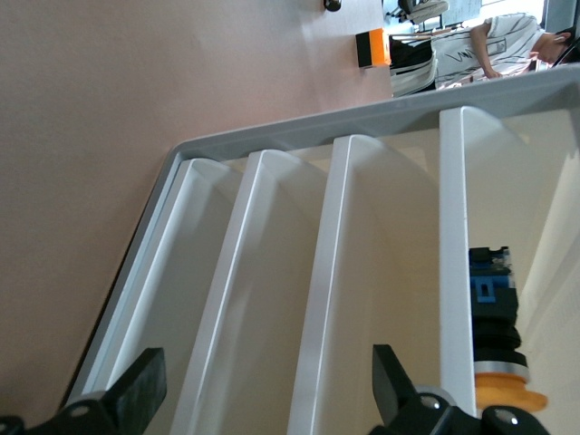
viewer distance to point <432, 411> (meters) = 0.099
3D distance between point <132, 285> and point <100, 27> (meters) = 0.181
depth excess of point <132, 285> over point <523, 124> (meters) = 0.040
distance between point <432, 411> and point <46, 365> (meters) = 0.218
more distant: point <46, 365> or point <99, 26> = point <99, 26>
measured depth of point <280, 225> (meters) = 0.267
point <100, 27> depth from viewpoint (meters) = 0.243
